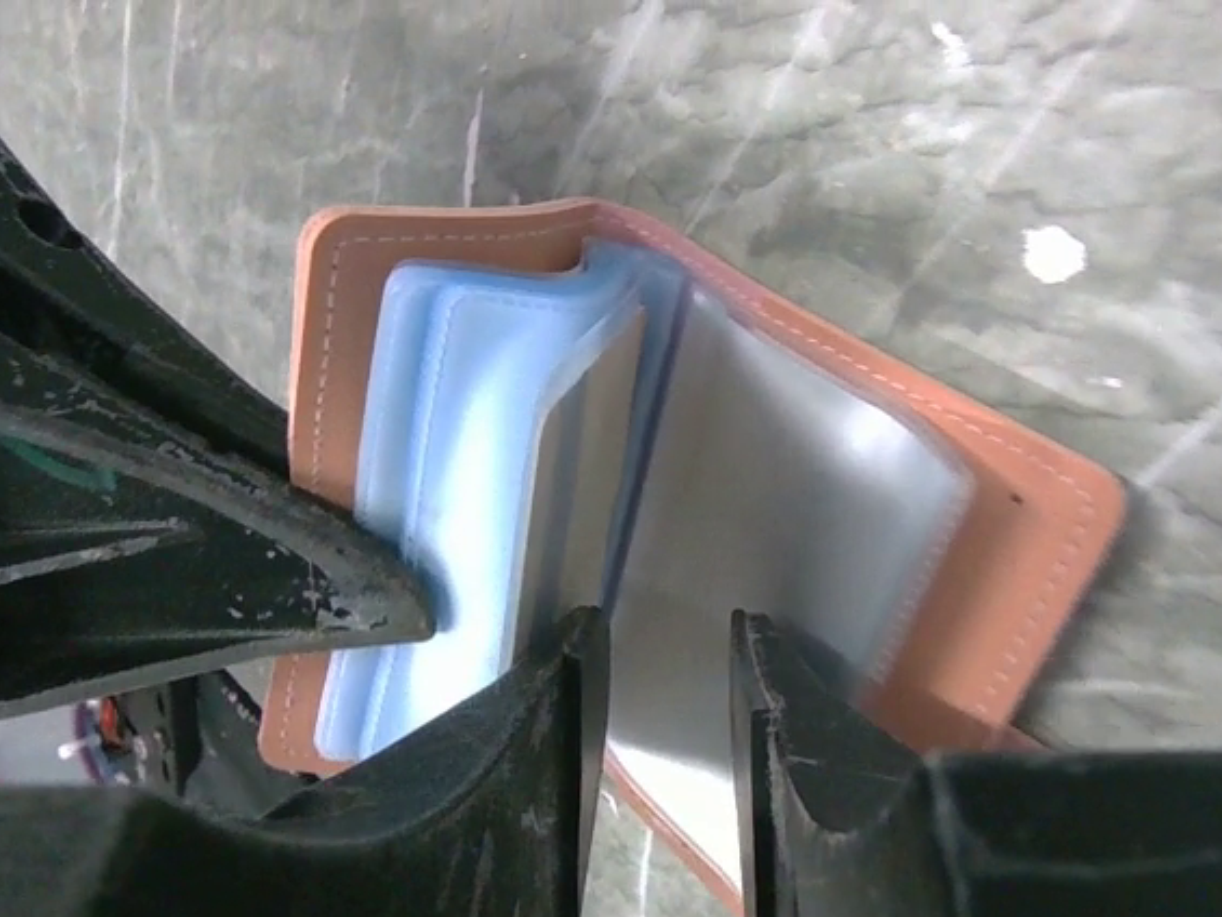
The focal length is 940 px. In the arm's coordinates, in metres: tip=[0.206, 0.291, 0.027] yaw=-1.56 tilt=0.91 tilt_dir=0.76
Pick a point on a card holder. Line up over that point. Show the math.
Card holder: at (1041, 502)
Where the gripper would land: (744, 601)
Error right in the image ≈ 0.051 m
Error up in the image ≈ 0.026 m
Image right, in the arm's axes = (cos(yaw), sin(yaw)) = (cos(-1.56), sin(-1.56)) = (0.011, -1.000)
Image up, in the arm's axes = (-sin(yaw), cos(yaw)) = (1.000, 0.011)
Move = error right × image right + error up × image up = 0.051 × (0.011, -1.000) + 0.026 × (1.000, 0.011) = (0.027, -0.051) m
Goal = tip + move = (0.206, 0.291) + (0.027, -0.051) = (0.233, 0.240) m
Distance to move = √(0.027² + (-0.051)²) = 0.058 m
Already lined up (within 0.02 m)? 0.058 ≥ 0.02, so no
